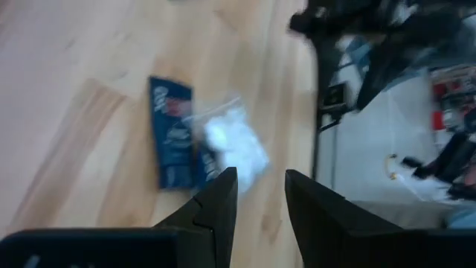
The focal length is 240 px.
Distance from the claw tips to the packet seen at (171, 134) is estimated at 4.7 inches.
